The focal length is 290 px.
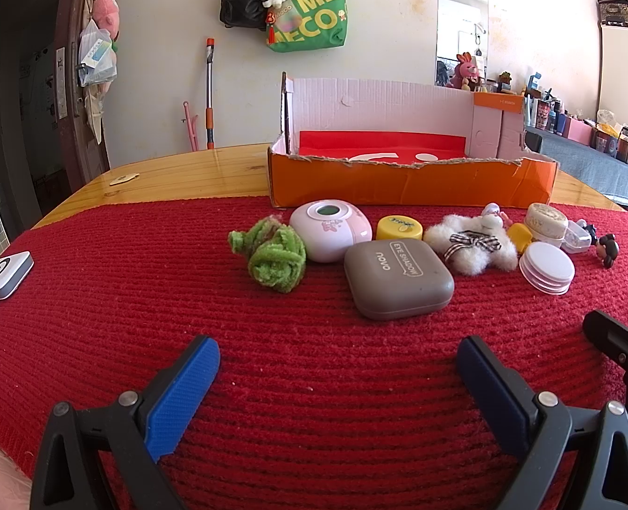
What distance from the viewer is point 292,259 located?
0.452 ft

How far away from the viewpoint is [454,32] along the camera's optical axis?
0.96 m

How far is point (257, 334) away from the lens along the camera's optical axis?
12.4 centimetres

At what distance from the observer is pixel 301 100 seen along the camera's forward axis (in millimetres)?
362

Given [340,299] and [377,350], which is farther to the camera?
[340,299]

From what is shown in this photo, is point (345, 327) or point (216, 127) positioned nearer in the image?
point (345, 327)

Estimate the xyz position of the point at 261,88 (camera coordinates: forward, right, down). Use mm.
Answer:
(1154, -258, -767)

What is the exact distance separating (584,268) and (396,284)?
0.17 metres

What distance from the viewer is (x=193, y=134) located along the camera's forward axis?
47.82 inches

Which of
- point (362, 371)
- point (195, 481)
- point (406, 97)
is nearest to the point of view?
point (195, 481)

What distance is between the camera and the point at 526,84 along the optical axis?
3.424ft

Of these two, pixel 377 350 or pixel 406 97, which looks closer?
pixel 377 350

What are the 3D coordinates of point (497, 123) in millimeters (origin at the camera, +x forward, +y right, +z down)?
(298, 242, -180)

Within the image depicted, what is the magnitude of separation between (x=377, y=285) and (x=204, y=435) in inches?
3.70

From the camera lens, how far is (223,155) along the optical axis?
445mm

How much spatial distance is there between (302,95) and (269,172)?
8.37 inches

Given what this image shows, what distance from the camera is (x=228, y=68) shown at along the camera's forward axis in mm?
1084

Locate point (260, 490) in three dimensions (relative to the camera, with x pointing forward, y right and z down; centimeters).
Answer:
(6.7, -1.9, 7.4)

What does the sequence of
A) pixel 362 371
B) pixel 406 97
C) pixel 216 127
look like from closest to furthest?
pixel 362 371 → pixel 406 97 → pixel 216 127

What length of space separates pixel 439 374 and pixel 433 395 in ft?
0.03

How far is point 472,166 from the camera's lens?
0.617 ft

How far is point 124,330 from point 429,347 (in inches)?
5.95

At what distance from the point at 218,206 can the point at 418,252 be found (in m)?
0.18
